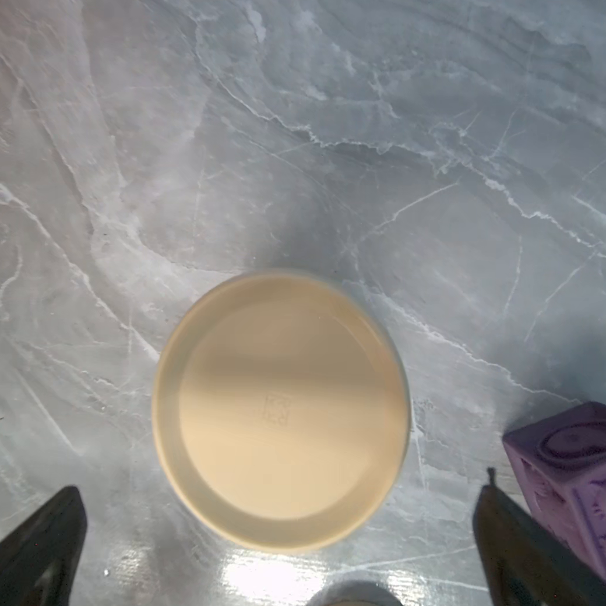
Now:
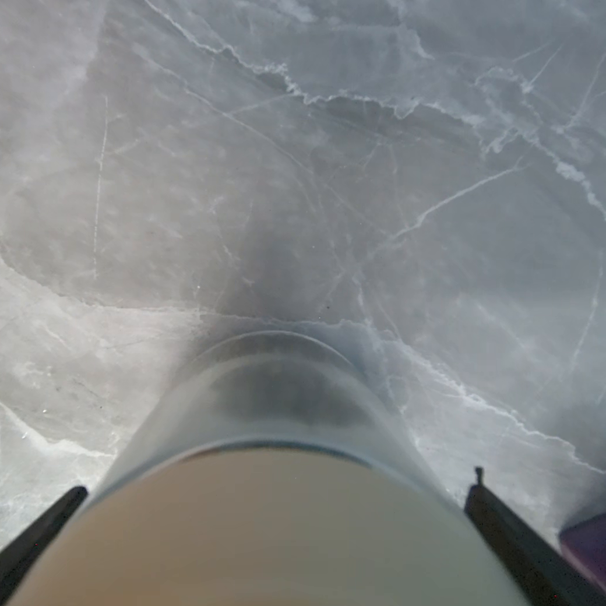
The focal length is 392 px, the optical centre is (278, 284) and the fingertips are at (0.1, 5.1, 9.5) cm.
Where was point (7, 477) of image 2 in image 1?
[132, 376]
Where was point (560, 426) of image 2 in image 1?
[498, 356]
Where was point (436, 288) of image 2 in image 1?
[406, 259]
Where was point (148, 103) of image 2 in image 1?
[228, 149]
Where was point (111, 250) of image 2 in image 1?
[202, 235]
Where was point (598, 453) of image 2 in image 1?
[528, 377]
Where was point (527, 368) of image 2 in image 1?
[472, 315]
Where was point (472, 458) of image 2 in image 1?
[435, 377]
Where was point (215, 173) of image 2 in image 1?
[266, 189]
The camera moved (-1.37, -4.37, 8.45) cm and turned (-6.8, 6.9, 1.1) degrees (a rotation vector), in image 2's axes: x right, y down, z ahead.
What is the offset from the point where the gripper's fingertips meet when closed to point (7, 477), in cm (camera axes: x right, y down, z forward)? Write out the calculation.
Match in image 1: (132, 376)
Lens distortion: small
Without the rotation = (132, 376) rotated by (6.8, -6.9, -1.1) degrees = (81, 335)
Shift in y = 335 - 477 = -142 px
Pixels from centre = 335 - 284 = 51 px
Depth = (focal length * move down - pixels from centre * move ahead) / shift = (392 * (-4.37) - 51 * 8.45) / (-142) = (-1713.04 - 430.95) / (-142) = -2143.99 / (-142) = 15.1 cm
Right of the camera ~ -10.5 cm
Down from the camera ~ 7.0 cm
From the fingertips = (right, down, depth) - fingertips = (-10.5, 7.0, 15.1) - (0.1, 5.1, 9.5) = (-10.6, 1.9, 5.6) cm
Is that point where the fingertips would close? no
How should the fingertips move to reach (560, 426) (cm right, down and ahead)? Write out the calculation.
Match in image 1: (498, 356)
Lens distortion: small
Without the rotation = (498, 356) rotated by (6.8, -6.9, -1.1) degrees = (438, 302)
Shift in y = 302 - 426 = -124 px
Pixels from centre = 302 - 284 = 18 px
Depth = (focal length * move down - pixels from centre * move ahead) / shift = (392 * (-4.37) - 18 * 8.45) / (-124) = (-1713.04 - 152.1) / (-124) = -1865.14 / (-124) = 15.0 cm
Right of the camera ~ 10.8 cm
Down from the camera ~ 5.1 cm
From the fingertips = (right, down, depth) - fingertips = (10.8, 5.1, 15.0) - (0.1, 5.1, 9.5) = (10.7, 0.0, 5.5) cm
Is that point where the fingertips would close? no
